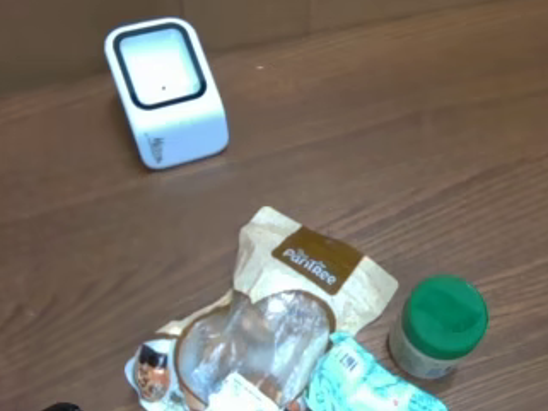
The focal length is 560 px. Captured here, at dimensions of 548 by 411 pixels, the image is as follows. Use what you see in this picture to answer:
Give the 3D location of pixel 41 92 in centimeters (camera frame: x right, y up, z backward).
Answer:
(-24.7, 12.1, -65.3)

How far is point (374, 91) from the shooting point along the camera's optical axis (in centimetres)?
66.2

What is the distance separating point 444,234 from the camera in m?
0.555

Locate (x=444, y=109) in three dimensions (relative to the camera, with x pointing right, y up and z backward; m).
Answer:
(0.204, 0.114, -0.647)

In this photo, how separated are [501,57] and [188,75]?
40.2 centimetres

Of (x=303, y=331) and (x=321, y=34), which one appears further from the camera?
(x=321, y=34)

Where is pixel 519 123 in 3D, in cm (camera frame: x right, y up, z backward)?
(29.5, 9.9, -63.6)

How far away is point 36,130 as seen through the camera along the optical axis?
62.5cm

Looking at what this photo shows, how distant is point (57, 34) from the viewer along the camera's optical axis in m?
0.634

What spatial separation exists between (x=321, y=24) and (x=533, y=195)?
0.336m

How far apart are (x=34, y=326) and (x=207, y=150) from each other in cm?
23.0

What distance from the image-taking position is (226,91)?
2.160 ft

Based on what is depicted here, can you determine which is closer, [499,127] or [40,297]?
[40,297]

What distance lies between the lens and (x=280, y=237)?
524 mm

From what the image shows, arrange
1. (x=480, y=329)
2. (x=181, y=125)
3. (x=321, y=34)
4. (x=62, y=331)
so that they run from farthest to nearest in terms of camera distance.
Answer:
1. (x=321, y=34)
2. (x=181, y=125)
3. (x=62, y=331)
4. (x=480, y=329)

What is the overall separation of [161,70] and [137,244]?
0.170 m

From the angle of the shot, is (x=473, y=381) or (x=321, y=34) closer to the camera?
(x=473, y=381)

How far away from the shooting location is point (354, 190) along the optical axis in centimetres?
58.4

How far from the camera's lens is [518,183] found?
590 millimetres

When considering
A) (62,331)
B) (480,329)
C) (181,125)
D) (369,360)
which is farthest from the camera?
(181,125)

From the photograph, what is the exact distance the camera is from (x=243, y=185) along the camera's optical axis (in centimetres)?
58.8

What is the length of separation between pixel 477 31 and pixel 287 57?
25.9cm

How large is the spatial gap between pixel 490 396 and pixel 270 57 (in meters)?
0.458
